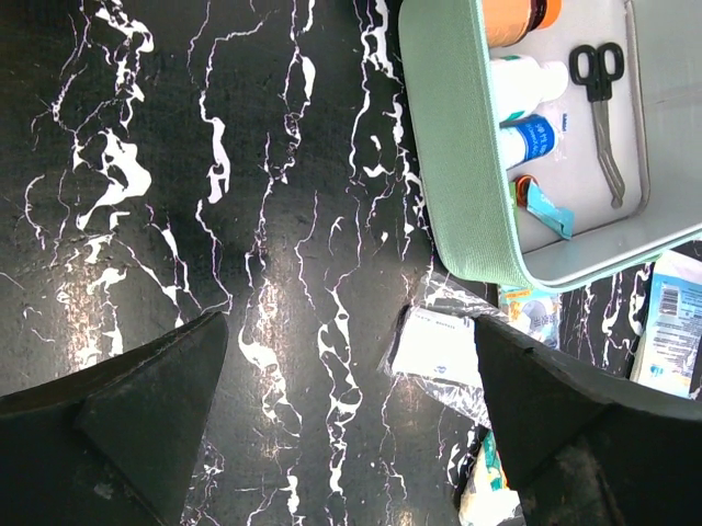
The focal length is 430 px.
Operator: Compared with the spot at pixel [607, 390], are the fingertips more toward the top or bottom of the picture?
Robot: Top
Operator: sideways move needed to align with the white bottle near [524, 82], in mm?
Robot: 120 mm right
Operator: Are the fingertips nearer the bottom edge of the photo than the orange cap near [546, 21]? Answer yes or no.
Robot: Yes
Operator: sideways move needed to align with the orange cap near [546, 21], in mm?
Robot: 142 mm right
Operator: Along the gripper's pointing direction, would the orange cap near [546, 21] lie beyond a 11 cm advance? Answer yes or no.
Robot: Yes
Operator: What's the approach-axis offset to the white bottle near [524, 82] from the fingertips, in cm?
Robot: Approximately 20.6 cm
